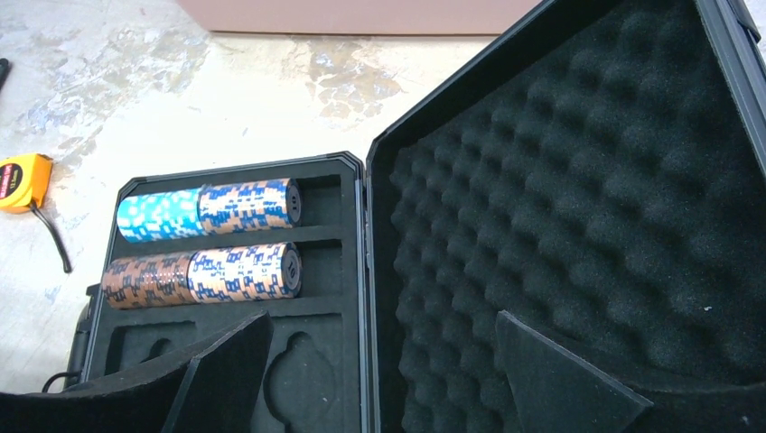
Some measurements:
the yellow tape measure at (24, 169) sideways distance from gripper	36 centimeters to the left
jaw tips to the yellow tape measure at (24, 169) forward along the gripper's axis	24 centimeters
